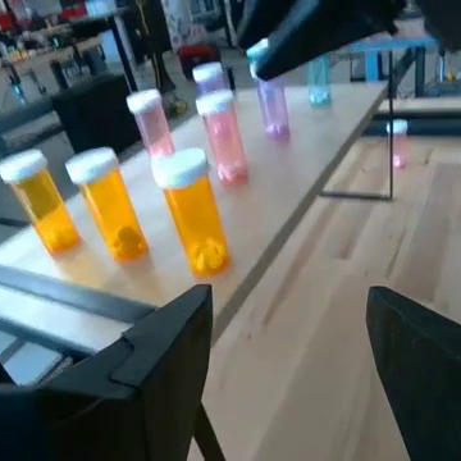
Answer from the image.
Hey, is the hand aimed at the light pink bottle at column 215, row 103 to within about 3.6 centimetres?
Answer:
No
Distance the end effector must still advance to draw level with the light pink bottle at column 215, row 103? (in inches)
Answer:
Roughly 7.8 inches
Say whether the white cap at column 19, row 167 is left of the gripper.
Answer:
Yes
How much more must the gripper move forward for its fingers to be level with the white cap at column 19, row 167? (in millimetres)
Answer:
Roughly 145 millimetres
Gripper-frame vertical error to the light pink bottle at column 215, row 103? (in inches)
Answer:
Up 1.7 inches
